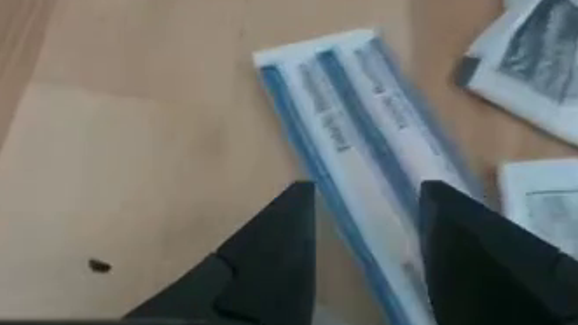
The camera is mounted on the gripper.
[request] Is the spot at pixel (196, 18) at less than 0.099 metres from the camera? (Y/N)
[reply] N.
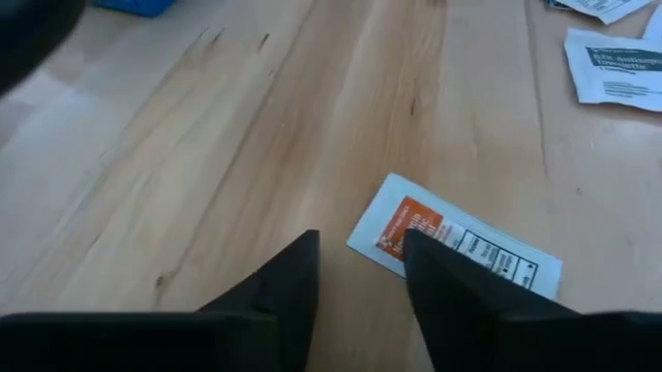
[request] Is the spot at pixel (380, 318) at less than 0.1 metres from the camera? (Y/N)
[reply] Y.
